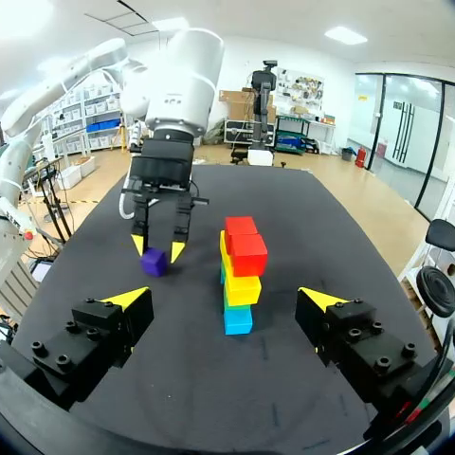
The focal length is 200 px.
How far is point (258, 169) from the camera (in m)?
0.691
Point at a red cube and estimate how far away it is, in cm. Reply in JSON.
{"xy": [249, 253], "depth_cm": 17.9}
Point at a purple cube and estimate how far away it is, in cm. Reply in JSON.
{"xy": [153, 260], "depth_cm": 27.7}
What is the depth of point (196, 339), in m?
0.211
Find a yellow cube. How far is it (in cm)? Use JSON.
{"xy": [243, 289], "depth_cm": 18.2}
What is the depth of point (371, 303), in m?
0.249
